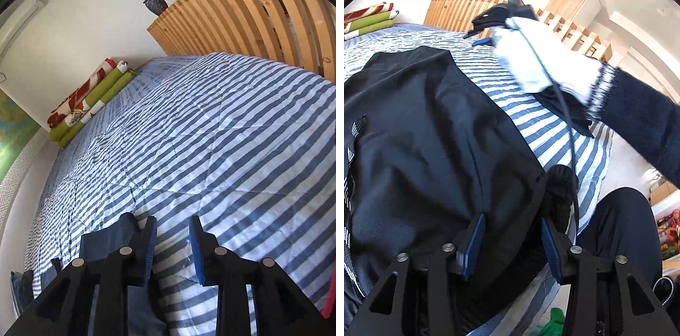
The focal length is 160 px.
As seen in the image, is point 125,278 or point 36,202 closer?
point 125,278

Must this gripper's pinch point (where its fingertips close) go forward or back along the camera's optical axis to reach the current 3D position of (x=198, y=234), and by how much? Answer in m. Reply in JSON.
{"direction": "back", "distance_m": 0.036}

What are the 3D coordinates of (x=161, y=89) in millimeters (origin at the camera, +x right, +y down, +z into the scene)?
(-21, -244, 453)

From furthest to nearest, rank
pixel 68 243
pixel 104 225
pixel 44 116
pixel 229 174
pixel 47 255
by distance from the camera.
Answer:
pixel 44 116, pixel 47 255, pixel 68 243, pixel 104 225, pixel 229 174

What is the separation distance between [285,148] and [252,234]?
102 mm

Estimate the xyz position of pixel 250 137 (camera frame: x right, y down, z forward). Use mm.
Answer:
(103, -39, 179)

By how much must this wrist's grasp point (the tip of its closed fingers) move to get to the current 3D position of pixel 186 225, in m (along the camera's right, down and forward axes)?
(0.015, 0.017, 0.041)

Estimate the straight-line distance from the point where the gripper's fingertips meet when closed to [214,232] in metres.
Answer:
0.05

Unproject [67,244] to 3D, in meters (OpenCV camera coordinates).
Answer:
(-0.244, 0.178, 0.296)

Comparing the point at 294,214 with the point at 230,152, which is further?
the point at 230,152

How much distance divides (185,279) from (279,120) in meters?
0.22

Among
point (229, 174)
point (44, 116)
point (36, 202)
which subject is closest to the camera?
point (229, 174)

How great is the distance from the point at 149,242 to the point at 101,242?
0.17 m

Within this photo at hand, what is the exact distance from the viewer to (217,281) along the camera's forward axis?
0.197ft

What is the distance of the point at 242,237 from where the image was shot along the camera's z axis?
125 mm

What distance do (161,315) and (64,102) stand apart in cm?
143.9

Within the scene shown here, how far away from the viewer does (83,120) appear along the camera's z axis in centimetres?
104.8

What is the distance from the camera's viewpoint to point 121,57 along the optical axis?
115.4cm

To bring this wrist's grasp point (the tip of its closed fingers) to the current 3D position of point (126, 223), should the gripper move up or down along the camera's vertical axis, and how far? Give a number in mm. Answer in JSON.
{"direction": "down", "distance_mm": 27}

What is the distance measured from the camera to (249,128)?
0.19 meters

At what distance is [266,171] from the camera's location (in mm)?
145

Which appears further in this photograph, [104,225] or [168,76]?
[168,76]

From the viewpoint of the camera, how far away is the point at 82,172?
1.506ft

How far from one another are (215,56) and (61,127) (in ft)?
3.78

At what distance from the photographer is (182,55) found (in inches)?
27.15

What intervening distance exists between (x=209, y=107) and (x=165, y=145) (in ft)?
0.34

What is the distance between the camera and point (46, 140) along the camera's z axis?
1.24m
